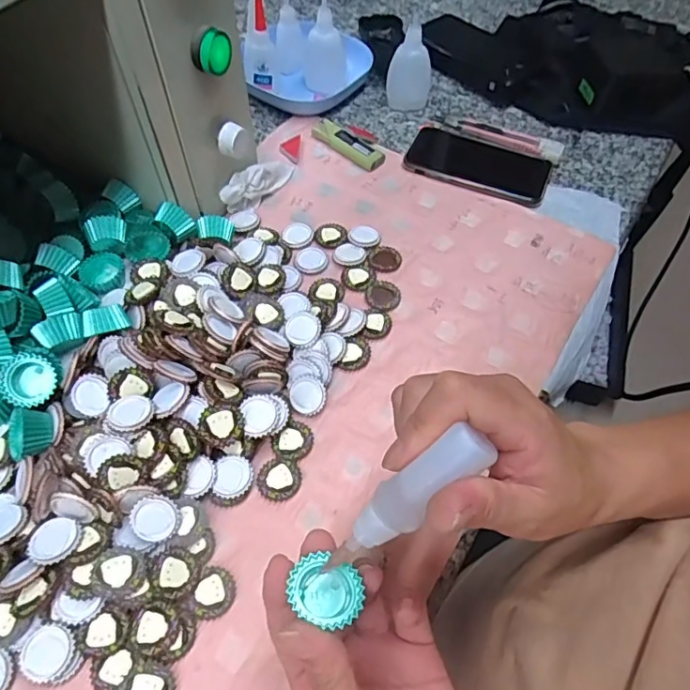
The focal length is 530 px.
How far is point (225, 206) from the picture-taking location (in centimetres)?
47.6

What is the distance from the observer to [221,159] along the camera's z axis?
1.483 feet

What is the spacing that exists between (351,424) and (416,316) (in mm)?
110

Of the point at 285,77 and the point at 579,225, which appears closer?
the point at 579,225

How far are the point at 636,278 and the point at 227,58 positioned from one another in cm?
120.8

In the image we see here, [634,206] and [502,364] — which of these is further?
[634,206]

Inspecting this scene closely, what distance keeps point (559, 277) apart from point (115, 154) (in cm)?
37.9

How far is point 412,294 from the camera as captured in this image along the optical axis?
0.444m

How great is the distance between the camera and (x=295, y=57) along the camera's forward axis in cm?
60.0

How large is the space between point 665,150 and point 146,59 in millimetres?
525

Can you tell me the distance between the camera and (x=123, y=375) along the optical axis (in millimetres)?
349

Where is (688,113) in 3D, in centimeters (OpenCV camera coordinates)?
(40.4, -27.2, 62.2)

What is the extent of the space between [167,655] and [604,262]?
445 mm

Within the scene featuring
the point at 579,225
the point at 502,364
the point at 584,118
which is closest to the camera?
the point at 502,364

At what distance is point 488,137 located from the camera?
0.559 m

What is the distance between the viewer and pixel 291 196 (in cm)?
50.8

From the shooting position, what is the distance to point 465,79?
0.611 m

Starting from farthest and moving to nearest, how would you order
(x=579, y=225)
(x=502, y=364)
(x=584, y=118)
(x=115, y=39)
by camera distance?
(x=584, y=118)
(x=579, y=225)
(x=502, y=364)
(x=115, y=39)

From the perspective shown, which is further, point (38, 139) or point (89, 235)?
point (38, 139)

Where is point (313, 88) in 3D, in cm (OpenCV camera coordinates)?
(-3.6, -28.9, 60.9)

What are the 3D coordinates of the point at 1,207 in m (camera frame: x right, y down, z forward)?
(-0.276, -0.111, 0.437)

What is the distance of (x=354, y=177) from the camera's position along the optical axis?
524 mm

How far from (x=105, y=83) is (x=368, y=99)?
1.058 ft
